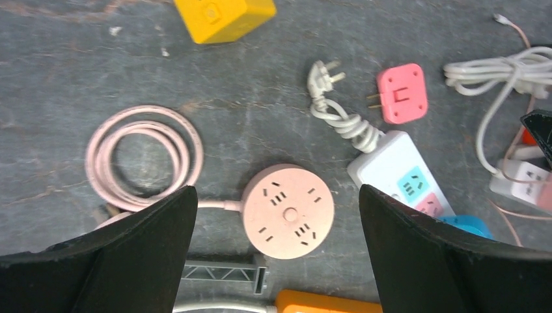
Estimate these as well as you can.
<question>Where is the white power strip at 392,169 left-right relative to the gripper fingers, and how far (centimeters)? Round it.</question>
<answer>Estimate: 13 cm right.</answer>
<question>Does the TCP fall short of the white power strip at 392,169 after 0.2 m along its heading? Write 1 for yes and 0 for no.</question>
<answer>0</answer>
